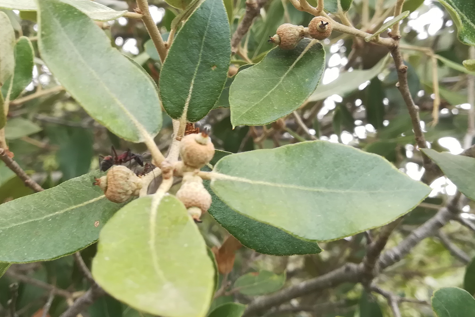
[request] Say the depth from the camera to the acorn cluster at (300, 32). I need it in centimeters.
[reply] 15
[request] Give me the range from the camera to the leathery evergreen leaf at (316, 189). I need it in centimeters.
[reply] 11
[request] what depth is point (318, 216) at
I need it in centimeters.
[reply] 11
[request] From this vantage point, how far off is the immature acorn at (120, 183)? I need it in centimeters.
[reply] 12
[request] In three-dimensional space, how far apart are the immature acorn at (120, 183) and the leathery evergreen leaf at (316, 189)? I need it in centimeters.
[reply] 4
